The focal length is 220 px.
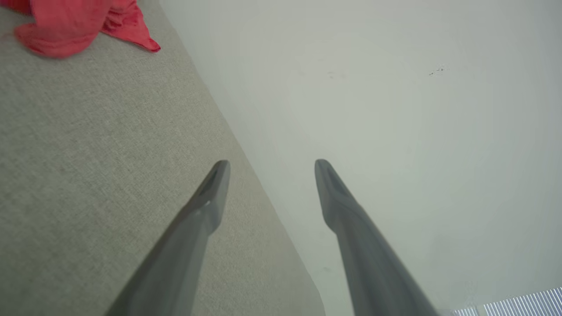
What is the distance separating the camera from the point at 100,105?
0.589ft

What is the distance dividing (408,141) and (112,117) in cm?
69.9

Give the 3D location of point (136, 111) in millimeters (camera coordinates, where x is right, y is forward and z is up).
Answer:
(-146, 215, 40)

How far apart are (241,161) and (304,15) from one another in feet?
1.24

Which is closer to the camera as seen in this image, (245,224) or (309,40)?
(245,224)

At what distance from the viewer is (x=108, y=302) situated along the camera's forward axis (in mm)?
141

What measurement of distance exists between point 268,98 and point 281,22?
0.616 ft

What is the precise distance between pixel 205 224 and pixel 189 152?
21.9 centimetres

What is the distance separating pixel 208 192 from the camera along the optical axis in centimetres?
8.2

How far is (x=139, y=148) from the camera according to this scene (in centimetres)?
20.3

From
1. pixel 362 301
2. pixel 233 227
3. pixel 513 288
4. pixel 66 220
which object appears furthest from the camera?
pixel 513 288

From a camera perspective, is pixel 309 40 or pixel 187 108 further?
pixel 309 40

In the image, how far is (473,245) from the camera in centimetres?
81.7

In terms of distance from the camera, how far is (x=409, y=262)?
841mm

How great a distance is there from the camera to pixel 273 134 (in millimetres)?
644

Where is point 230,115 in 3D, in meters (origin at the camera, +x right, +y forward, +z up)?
(-0.145, 0.621, 0.103)

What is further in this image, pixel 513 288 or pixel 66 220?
pixel 513 288

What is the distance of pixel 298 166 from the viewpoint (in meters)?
0.69

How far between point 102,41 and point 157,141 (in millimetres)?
111

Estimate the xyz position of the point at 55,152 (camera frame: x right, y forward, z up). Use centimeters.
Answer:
(-15.4, 13.9, -0.1)

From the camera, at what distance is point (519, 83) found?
0.55 meters

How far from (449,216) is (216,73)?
3.005 feet

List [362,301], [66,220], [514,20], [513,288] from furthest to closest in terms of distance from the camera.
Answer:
[513,288] → [514,20] → [66,220] → [362,301]
